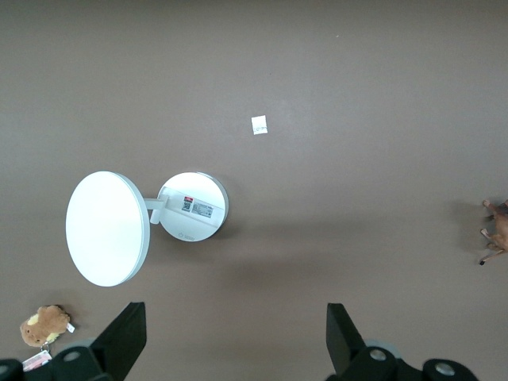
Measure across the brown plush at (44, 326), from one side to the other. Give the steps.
True size ≈ 5.6 cm
Opposite edges: (34, 315), (55, 338)
Apparent size = √((55 - 34)² + (338 - 315)²) = 31 px
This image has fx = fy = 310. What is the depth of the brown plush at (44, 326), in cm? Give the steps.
Depth = focal length × true size / apparent size = 310 × 5.6 / 31 = 56.0 cm
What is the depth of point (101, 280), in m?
0.311
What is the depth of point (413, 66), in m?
0.504
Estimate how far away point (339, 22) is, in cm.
50.4
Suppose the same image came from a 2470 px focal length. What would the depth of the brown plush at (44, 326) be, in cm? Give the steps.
Depth = focal length × true size / apparent size = 2470 × 5.6 / 31 = 446.2 cm
